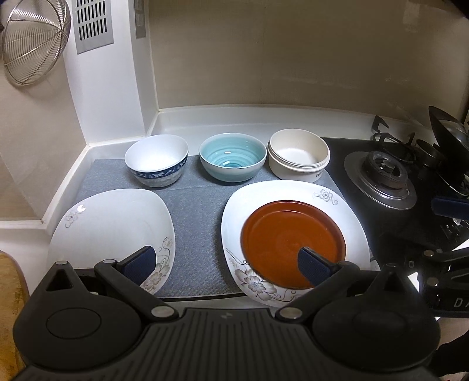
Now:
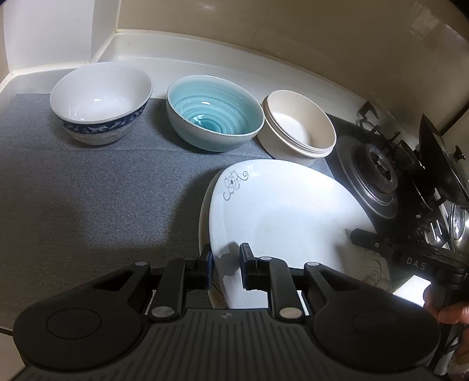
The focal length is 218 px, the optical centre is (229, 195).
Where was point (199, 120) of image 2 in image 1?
[226, 165]
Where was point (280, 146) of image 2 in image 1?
[284, 170]
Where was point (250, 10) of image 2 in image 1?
[249, 74]
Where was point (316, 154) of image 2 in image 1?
[312, 169]
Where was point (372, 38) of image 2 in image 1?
[354, 58]
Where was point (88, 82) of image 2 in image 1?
[146, 149]
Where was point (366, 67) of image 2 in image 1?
[361, 85]
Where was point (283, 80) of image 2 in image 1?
[294, 121]
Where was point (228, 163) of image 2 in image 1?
hidden
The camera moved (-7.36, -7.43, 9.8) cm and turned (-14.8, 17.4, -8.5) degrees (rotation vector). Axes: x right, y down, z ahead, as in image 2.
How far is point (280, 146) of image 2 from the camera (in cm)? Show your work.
In image 1: (284, 170)
Lens distortion: small
Without the rotation = (284, 170) rotated by (14.8, -17.4, 8.5) degrees = (225, 115)
Shift in x = 225 - 280 = -55 px
Pixels from centre = 225 - 229 = -4 px
Depth = (focal length × move right - pixels from centre × move ahead) / shift = (218 × (-7.36) - (-4) × 9.8) / (-55) = (-1604.48 - (-39.2)) / (-55) = -1565.28 / (-55) = 28.5 cm
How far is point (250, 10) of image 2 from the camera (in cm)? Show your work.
In image 1: (249, 74)
Lens distortion: too large to triangulate
Depth by eye ≈ 30.8 cm
